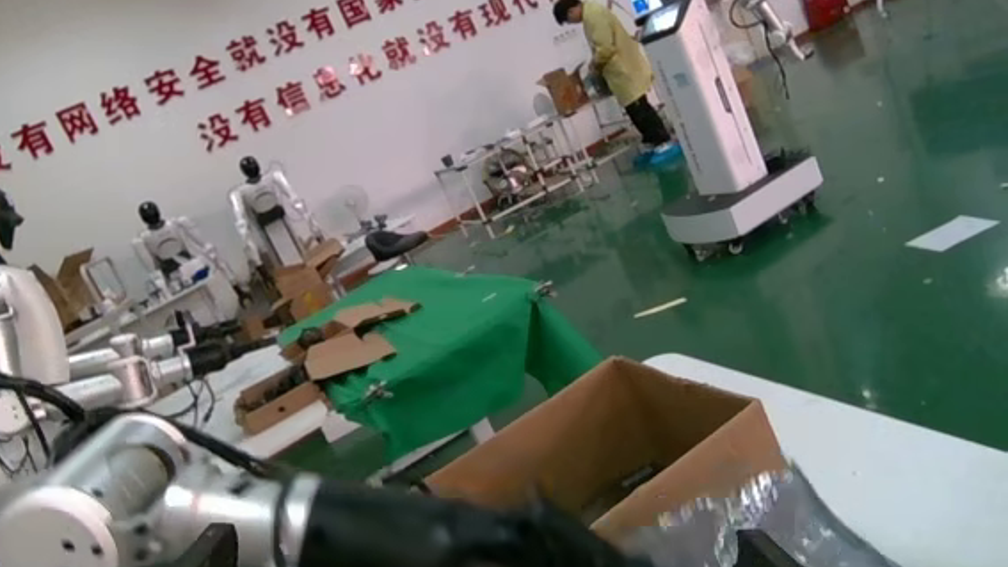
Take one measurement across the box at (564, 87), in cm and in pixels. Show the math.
Actual size ≈ 38.2 cm
Edge pixels: (553, 71), (578, 107)
Size in the image = √((578 - 553)² + (107 - 71)²) = 44 px
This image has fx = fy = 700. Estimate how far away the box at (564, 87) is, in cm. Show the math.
Depth = focal length · actual size / size in the image = 700 · 38.2 / 44 = 607.7 cm
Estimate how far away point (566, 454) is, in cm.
77.9
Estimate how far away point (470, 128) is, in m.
6.365
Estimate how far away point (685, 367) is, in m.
1.052
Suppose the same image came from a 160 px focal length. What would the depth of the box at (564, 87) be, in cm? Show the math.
Depth = focal length · actual size / size in the image = 160 · 38.2 / 44 = 138.9 cm
